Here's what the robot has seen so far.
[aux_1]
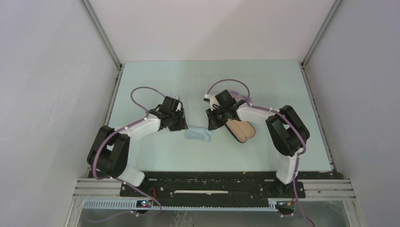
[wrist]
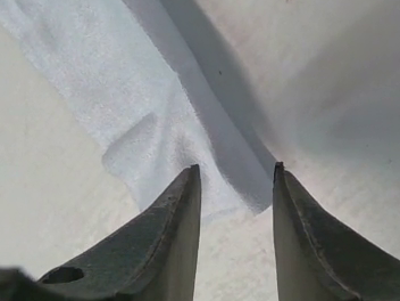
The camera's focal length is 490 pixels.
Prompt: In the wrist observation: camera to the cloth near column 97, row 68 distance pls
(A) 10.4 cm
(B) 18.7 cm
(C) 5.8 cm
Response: (B) 18.7 cm

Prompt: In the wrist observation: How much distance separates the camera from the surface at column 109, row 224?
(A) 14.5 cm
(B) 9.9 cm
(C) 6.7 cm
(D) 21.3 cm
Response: (D) 21.3 cm

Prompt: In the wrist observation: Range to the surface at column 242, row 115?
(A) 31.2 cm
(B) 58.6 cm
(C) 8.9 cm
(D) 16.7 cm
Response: (D) 16.7 cm

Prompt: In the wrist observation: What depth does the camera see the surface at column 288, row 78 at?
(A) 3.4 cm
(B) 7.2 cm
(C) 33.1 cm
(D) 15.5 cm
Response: (D) 15.5 cm

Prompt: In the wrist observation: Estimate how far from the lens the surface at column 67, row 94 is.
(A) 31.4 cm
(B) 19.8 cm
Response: (B) 19.8 cm

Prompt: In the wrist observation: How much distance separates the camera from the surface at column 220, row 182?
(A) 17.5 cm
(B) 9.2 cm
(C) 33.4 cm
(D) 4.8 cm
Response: (A) 17.5 cm

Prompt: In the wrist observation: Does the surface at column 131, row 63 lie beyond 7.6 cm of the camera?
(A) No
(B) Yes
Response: (B) Yes

